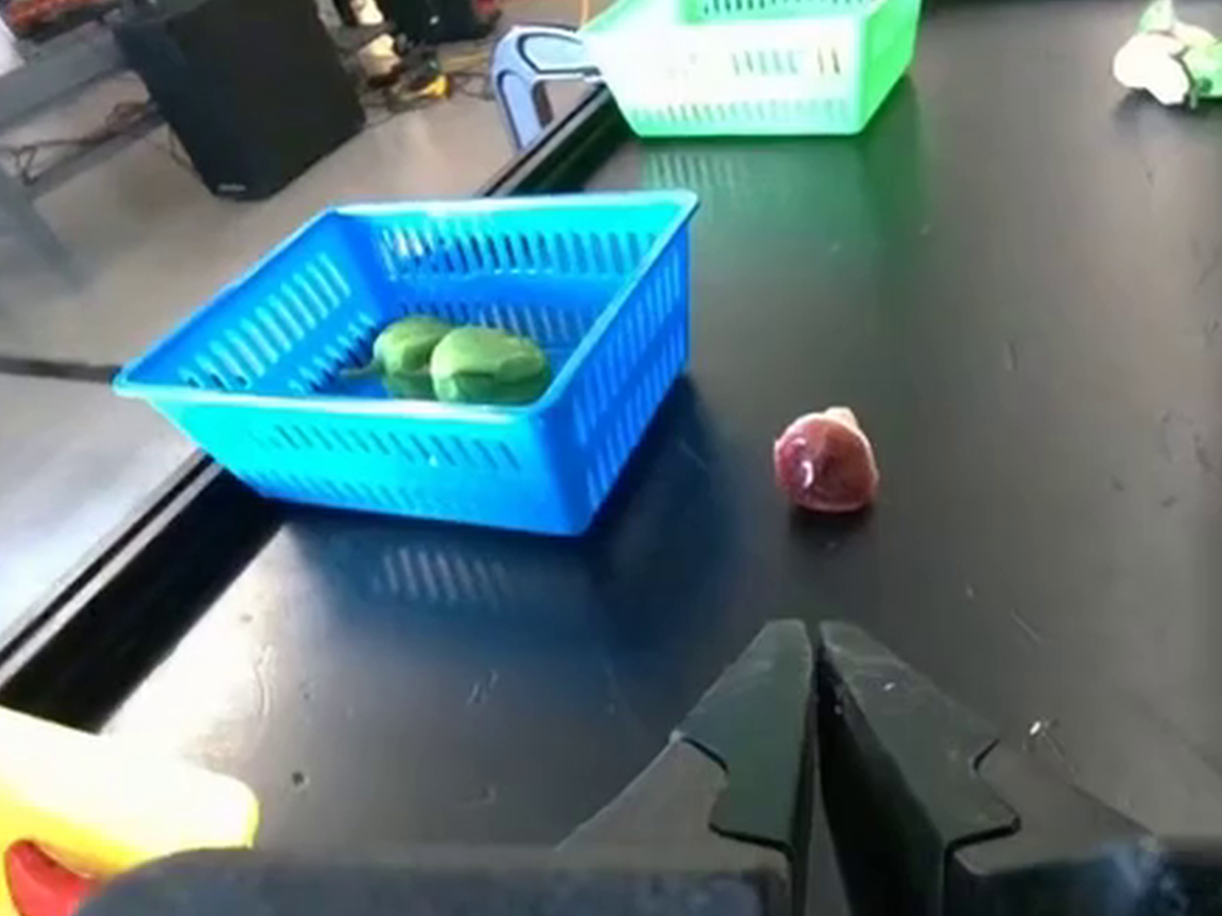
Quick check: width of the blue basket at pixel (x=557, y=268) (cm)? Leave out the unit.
16.6
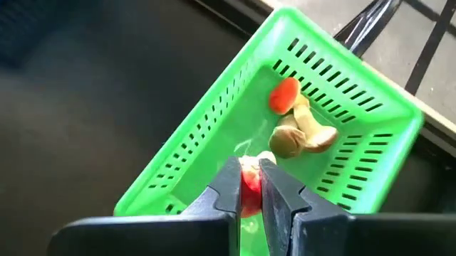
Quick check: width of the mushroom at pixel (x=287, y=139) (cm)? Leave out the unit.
2.6
